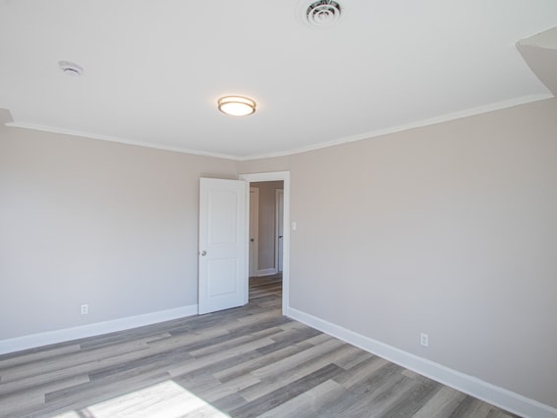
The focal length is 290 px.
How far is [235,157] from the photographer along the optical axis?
4.91 m

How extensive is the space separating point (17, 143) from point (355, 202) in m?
3.82

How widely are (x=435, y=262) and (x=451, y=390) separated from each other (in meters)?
1.10

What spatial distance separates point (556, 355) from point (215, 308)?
12.7ft

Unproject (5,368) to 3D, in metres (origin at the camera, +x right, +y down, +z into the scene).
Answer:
(-2.65, 1.55, 2.79)

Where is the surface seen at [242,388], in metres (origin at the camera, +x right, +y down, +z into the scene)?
(-0.32, 1.58, 2.57)

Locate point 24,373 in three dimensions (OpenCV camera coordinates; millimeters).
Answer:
(-2391, 1550, 2720)

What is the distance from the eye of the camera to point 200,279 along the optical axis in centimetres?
442

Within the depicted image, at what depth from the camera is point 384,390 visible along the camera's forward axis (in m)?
2.58

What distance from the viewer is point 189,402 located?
7.73 feet

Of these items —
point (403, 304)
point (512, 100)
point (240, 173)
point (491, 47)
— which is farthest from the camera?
point (240, 173)

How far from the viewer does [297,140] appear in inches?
148

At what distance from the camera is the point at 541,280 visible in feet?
7.22

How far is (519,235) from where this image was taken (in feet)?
7.59

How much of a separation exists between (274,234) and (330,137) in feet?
13.5

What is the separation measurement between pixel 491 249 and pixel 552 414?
1.21 m

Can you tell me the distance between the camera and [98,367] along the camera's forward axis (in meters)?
2.86

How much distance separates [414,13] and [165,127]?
2670 mm

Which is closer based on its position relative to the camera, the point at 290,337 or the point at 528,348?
the point at 528,348

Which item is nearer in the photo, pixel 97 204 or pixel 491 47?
pixel 491 47

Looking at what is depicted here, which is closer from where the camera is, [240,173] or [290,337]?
[290,337]

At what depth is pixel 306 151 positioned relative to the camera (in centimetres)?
411

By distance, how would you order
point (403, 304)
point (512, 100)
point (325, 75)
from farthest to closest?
point (403, 304), point (512, 100), point (325, 75)
